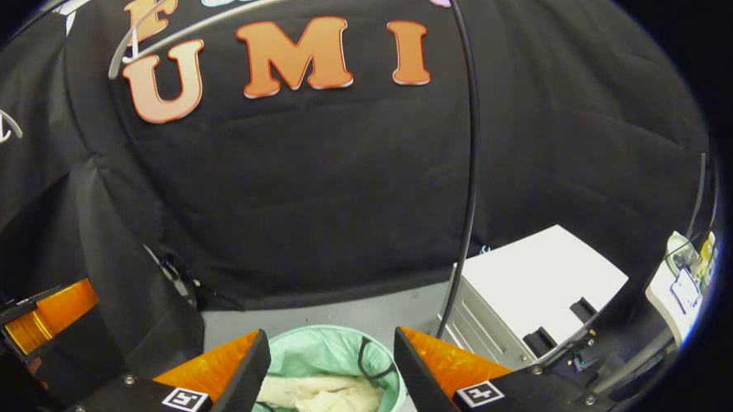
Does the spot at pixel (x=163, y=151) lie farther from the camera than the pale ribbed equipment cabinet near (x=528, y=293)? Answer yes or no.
yes
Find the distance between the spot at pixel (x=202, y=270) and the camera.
92.0 centimeters
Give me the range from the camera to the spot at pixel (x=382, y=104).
86.7 centimeters
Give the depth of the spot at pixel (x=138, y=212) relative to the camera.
71.5 centimeters
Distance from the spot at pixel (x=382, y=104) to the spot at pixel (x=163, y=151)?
80.4 centimeters
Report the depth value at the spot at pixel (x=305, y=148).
84.8 centimeters
